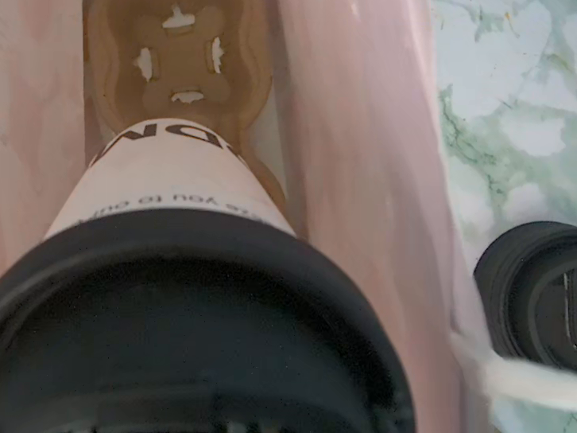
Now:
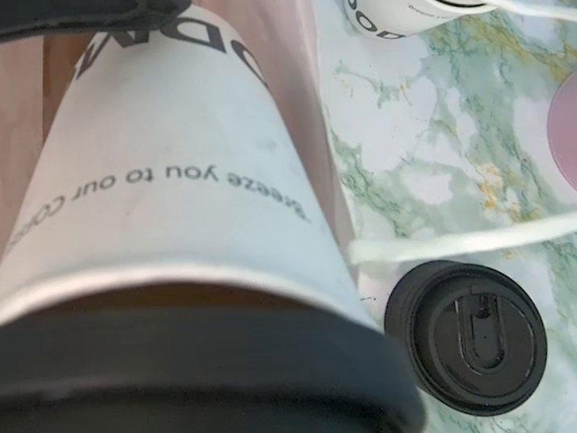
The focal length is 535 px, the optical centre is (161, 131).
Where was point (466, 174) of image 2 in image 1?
out of view
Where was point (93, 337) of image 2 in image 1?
moved
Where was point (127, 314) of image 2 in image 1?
moved
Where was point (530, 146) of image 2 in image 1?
out of view
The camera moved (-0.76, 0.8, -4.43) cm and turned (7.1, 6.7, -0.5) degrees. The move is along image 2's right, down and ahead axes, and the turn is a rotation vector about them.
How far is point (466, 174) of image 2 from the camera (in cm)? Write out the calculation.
Same point in image 1: out of view, so can't triangulate
Depth by eye ≈ 40.1 cm
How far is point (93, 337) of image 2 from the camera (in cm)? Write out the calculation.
Same point in image 1: it moved, so can't triangulate
Depth by eye ≈ 6.5 cm
